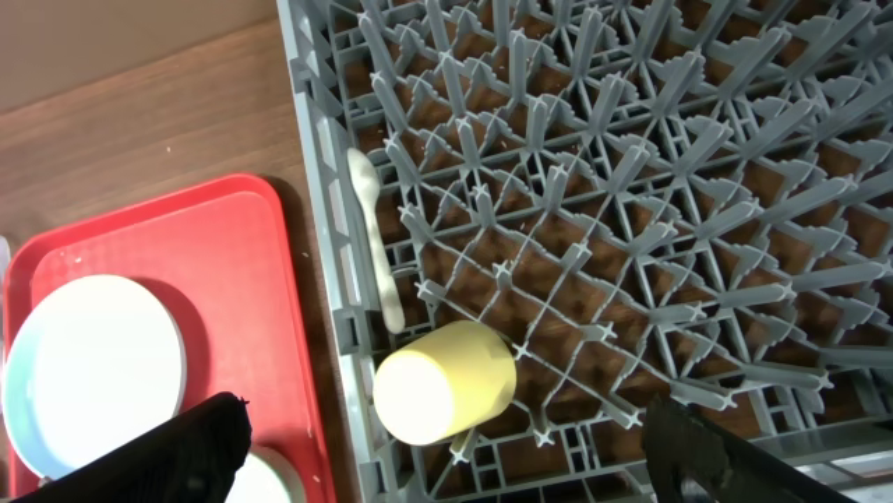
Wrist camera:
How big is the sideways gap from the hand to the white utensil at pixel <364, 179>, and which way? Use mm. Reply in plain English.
66 mm to the left, more or less.
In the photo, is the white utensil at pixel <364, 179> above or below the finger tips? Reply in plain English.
The white utensil at pixel <364, 179> appears above the finger tips in the photo.
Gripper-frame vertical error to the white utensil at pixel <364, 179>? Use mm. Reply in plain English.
The gripper should go 31 mm down.
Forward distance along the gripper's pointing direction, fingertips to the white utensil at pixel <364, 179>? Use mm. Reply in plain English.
Roughly 292 mm ahead of the tips.
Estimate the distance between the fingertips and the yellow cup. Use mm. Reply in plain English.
It measures 179 mm.
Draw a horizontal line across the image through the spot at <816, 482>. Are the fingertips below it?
No.
